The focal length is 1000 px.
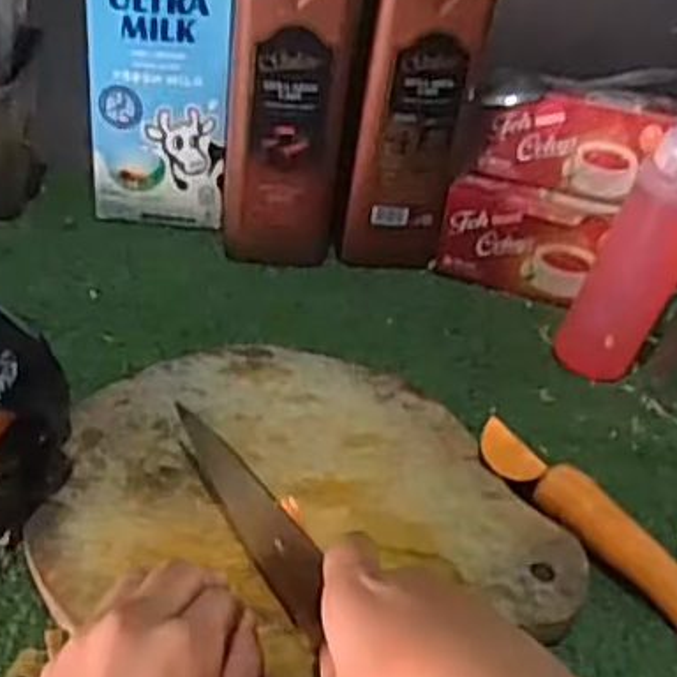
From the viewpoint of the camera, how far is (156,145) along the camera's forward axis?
2.308 ft

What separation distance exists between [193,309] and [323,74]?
167 mm

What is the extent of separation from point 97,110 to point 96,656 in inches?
17.65

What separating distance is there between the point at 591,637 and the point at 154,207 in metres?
0.430

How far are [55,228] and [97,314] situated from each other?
0.426 feet

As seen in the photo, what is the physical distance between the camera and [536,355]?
0.657 m

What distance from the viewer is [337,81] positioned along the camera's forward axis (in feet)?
2.096

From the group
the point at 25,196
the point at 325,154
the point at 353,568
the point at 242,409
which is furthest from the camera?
the point at 25,196

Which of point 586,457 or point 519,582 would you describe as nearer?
point 519,582

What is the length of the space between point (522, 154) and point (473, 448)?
24.6cm

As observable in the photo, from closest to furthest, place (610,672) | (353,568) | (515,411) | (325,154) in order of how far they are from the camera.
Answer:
(353,568), (610,672), (515,411), (325,154)

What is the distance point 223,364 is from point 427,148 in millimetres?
211

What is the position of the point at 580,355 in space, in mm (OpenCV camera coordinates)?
(149, 12, 640)

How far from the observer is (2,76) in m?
0.657

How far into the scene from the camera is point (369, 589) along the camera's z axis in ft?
1.112

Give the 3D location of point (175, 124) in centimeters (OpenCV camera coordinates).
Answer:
(-11.3, -14.7, 69.7)

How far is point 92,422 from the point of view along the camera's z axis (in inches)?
20.79

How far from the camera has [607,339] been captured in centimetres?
62.8

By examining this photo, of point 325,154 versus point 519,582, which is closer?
point 519,582

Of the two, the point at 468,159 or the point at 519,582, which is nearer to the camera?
the point at 519,582

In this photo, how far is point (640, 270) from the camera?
0.608 meters

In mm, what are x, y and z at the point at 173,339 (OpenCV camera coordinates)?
(-105, 0, 631)

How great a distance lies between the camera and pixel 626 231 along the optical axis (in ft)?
1.989
